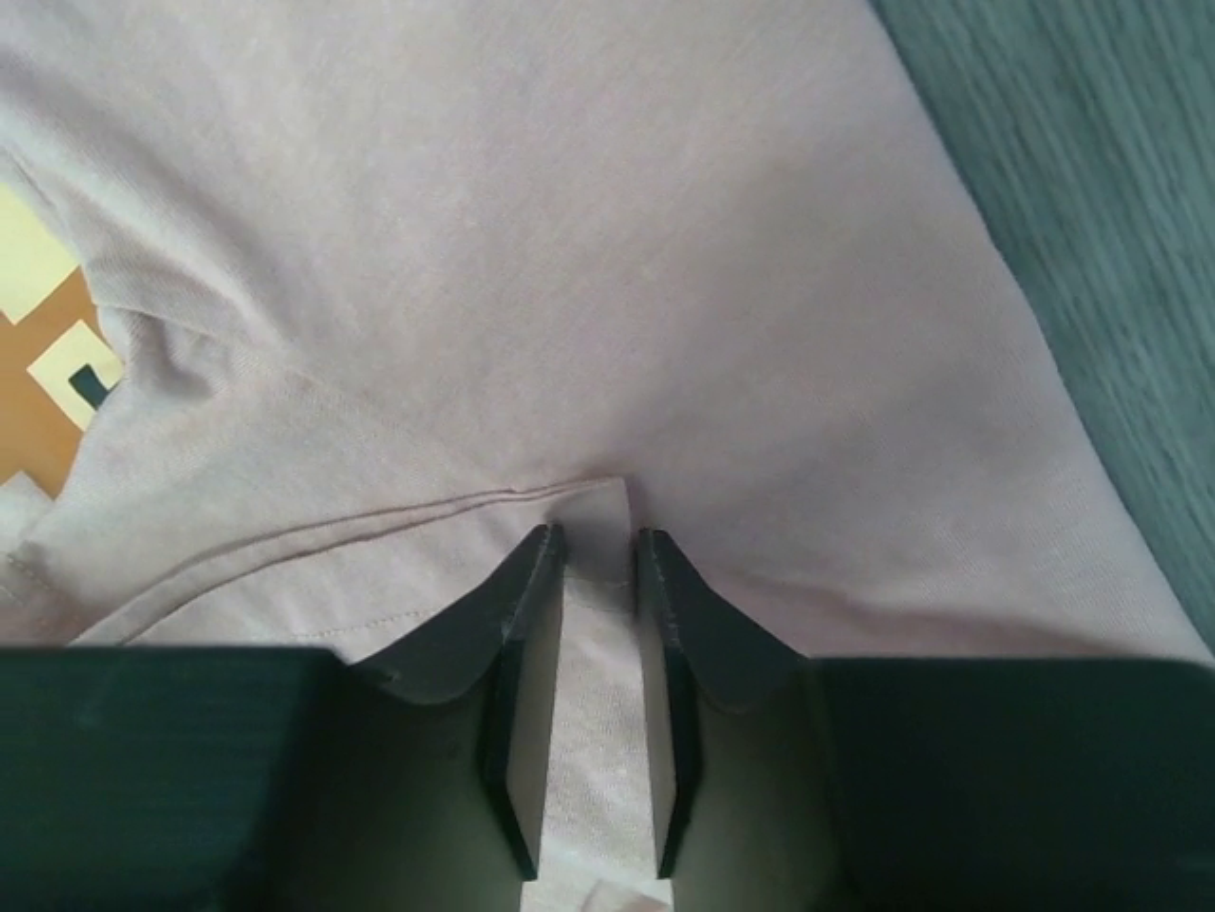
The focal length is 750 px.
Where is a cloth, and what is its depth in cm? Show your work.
Position in the image: (452, 276)
Opposite edges: (78, 456), (1094, 456)
Size in pixels = 1094 − 78 = 1016 px
Physical size ≈ 20.5 cm
Distance from the camera = focal length × physical size / size in pixels = 750 × 20.5 / 1016 = 15.1 cm
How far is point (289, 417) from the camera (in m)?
0.152
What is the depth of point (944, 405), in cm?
13.7
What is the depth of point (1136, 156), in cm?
11.6
